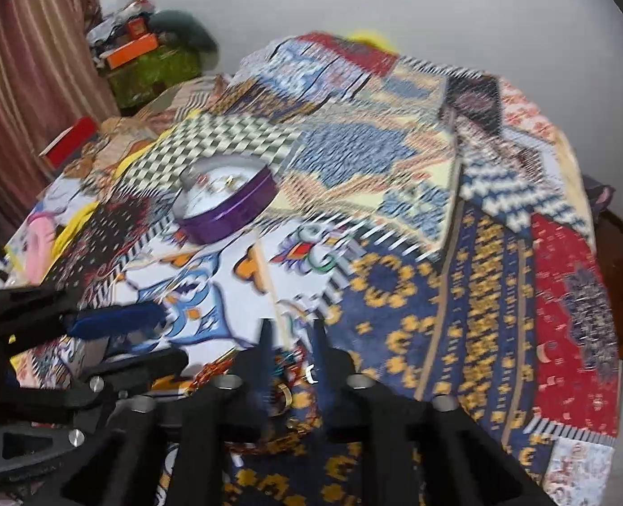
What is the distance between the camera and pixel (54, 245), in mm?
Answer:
421 mm
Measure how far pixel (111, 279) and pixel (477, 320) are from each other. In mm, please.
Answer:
300 mm
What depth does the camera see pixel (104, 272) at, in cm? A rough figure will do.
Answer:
22 cm
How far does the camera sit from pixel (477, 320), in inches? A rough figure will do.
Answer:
6 in
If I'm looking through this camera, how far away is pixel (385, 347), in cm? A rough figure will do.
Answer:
13 cm
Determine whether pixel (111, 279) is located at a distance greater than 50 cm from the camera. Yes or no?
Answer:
No
